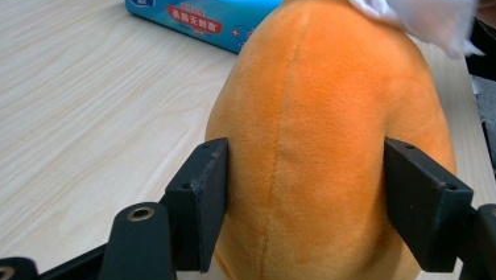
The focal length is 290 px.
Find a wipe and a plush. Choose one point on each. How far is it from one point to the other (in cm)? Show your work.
Wipe: pixel (429, 7), depth ≈ 11.1 cm
Plush: pixel (330, 90), depth ≈ 8.5 cm
Gap in the image plane ≈ 5.7 cm
Depth gap = 11.1 − 8.5 = 2.6 cm
Distance = √(gap in the image plane² + depth gap²) = √(5.7² + 2.6²) = 6.3 cm
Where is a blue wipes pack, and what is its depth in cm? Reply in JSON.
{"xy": [215, 11], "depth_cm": 25.3}
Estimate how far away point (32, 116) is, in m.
0.199
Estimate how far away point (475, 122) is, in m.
0.264
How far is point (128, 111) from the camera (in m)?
0.213
